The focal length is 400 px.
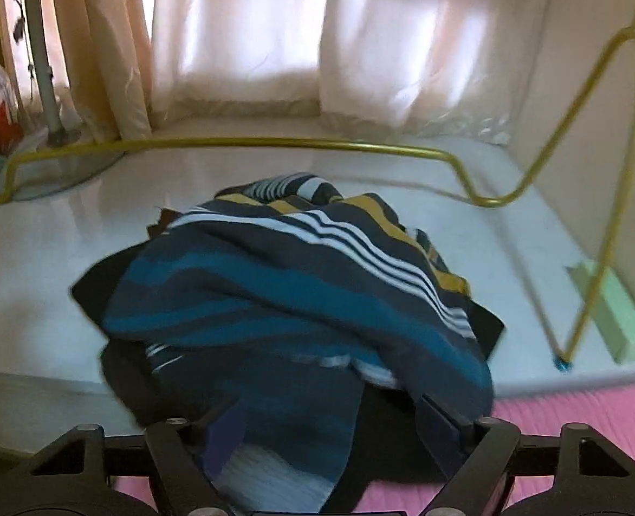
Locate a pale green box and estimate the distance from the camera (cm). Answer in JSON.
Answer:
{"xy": [615, 309], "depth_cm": 48.0}

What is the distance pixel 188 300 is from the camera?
341mm

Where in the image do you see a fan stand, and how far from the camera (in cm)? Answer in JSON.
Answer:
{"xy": [46, 92], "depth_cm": 73.0}

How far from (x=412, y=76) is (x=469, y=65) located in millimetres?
167

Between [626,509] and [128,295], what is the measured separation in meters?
0.404

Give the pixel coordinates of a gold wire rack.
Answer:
(565, 127)

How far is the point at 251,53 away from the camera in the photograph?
938 mm

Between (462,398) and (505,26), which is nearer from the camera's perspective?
(462,398)

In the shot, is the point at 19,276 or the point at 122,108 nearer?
the point at 19,276

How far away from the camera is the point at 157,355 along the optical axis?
347mm

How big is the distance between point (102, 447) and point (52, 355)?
1.478 feet

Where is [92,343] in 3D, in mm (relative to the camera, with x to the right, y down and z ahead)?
(-282, 100, 438)

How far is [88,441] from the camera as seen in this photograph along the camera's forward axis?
75 mm

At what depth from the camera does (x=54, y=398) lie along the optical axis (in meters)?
0.369

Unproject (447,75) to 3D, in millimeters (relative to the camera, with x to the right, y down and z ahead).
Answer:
(329, -477, 923)

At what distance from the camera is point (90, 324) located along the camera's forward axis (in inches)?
18.10

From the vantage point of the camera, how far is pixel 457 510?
0.056m

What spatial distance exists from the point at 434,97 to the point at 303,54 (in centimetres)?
35.2

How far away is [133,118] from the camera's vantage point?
838 mm

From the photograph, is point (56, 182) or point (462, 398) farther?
point (56, 182)
